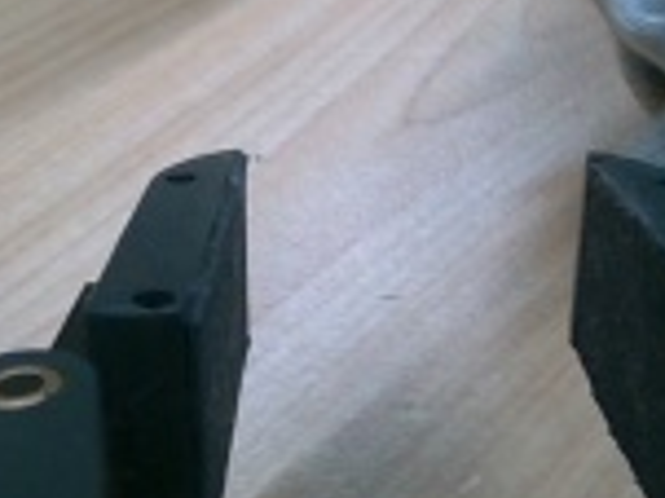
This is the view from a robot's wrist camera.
1. Compute the depth of the point at (420, 486) in camera coordinates. Use inches.
About 4.9 inches.
2. Tell me the distance from the viewpoint to the point at (323, 63). Use inches.
About 6.5 inches.
3. Tell me how far into the scene the point at (429, 354) sits, measured from the camera. Use inches.
About 5.3 inches.
4. If I'm looking through this camera, how far away is the point at (565, 288) in inches?
About 5.5 inches.
